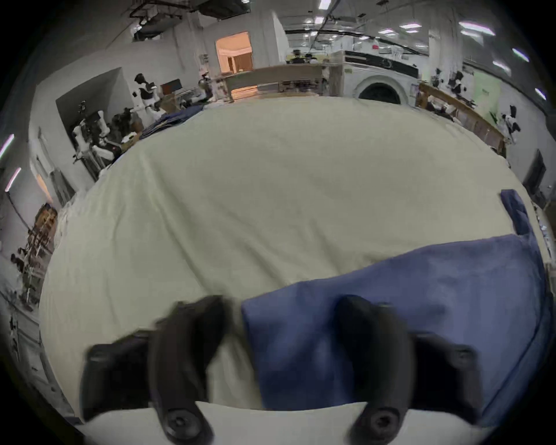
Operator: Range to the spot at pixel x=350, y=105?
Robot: 0.411 m
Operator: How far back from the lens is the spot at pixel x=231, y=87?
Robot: 0.986 m
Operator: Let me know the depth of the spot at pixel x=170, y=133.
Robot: 0.413 m
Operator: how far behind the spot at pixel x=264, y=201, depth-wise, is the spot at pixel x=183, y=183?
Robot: 0.041 m
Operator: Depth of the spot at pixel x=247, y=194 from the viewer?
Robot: 0.166 m
